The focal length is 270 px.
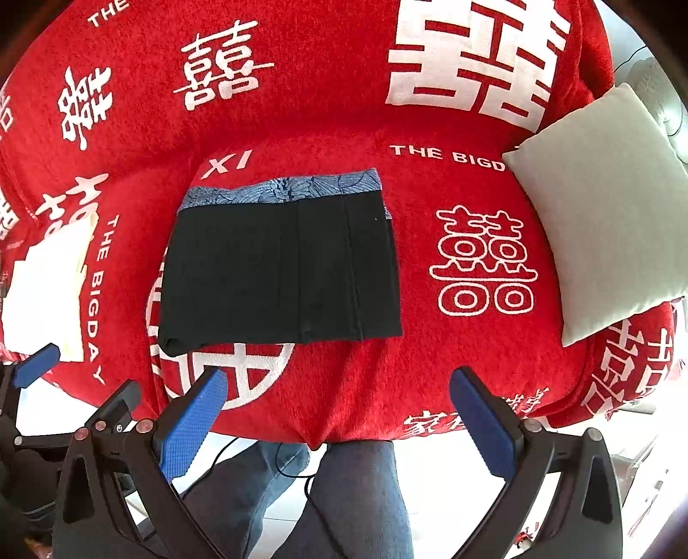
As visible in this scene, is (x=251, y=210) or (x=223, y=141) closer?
(x=251, y=210)

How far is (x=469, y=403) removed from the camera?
0.090 meters

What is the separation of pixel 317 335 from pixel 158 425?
0.626 feet

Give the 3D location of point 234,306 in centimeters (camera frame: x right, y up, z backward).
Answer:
(-10.6, -1.6, -26.1)

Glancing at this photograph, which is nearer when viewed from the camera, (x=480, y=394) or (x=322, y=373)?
(x=480, y=394)

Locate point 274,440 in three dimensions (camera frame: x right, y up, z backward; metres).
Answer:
(-0.091, -0.219, -0.334)

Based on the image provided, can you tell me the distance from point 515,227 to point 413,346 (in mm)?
267

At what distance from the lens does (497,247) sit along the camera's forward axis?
0.341m

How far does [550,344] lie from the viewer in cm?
30.8

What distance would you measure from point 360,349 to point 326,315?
0.273 ft

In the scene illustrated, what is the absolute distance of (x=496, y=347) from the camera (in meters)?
0.310

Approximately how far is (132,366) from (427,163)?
60.3 cm

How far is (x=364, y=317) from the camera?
25.2cm

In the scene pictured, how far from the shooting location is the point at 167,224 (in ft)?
1.300

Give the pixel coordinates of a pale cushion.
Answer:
(602, 215)

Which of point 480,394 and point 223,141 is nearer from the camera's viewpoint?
point 480,394

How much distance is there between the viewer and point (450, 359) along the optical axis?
0.310 metres

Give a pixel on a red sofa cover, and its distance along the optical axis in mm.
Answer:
[430, 379], 309 mm

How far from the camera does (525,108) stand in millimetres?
304
